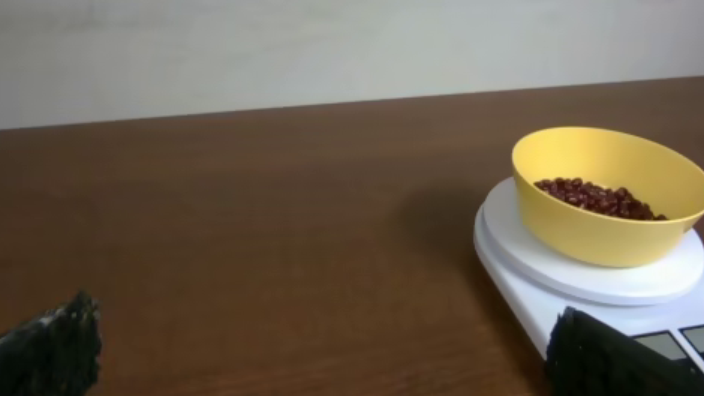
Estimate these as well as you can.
**Tell me the gap between the fingertips and the bowl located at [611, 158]. Use mm.**
346 millimeters.

**Tell me the gap between the fingertips and the scale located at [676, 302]. Use mm.**
299 millimeters.

